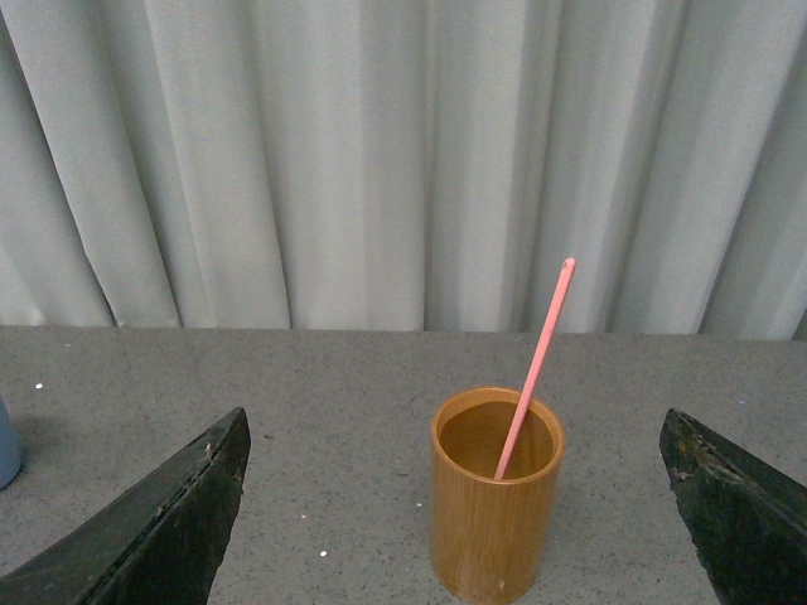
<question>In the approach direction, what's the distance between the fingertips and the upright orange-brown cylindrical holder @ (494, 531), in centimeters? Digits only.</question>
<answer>11.5</answer>
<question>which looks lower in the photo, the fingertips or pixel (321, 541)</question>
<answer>Pixel (321, 541)</answer>
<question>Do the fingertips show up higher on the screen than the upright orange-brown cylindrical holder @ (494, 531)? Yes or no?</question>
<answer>Yes</answer>
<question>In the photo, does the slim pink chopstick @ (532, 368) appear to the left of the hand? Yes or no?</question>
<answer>No</answer>
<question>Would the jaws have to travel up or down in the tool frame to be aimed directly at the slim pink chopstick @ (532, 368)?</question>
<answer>down</answer>
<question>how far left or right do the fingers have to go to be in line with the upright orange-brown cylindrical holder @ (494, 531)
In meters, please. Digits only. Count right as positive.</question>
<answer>0.045</answer>
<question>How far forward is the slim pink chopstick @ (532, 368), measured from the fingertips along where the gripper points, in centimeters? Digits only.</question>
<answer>16.9</answer>
